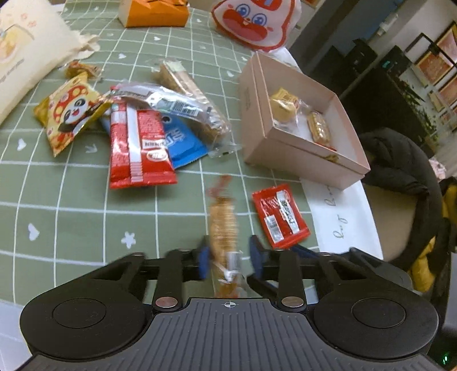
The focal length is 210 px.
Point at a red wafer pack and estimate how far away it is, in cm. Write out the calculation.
Pixel: (283, 223)
Opposite edges: (267, 188), (293, 244)
Apparent span = sqrt((293 - 267)^2 + (244 - 188)^2) = 62 px
Real span ≈ 7.3 cm
Depth = focal length * real span / apparent span = 210 * 7.3 / 62 = 24.7 cm
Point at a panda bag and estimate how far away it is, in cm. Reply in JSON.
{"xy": [262, 25], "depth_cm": 40.2}
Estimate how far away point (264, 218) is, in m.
0.233
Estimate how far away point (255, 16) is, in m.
0.387
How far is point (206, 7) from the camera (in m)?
0.693
